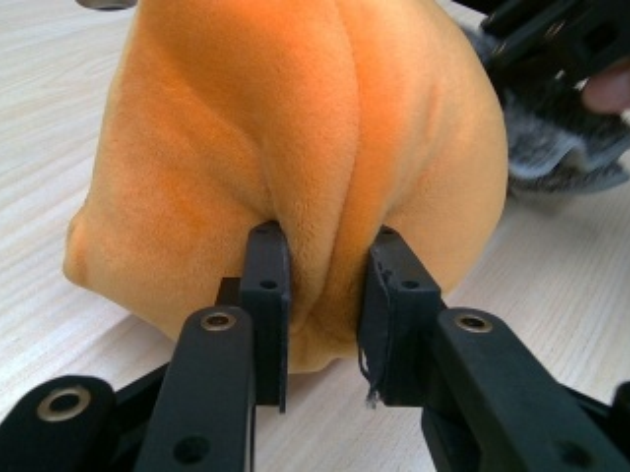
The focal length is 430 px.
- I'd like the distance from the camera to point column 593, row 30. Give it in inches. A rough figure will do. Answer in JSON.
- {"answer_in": 6}
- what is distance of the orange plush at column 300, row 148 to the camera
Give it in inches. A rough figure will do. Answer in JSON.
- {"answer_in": 4}
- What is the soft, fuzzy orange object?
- A plush item
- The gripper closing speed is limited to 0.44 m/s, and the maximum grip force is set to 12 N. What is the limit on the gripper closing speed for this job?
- The gripper closing speed is limited to 0.44 m/s.
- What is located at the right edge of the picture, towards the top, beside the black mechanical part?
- It appears to be the tip of a person's finger.
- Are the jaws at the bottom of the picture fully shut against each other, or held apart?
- Held apart
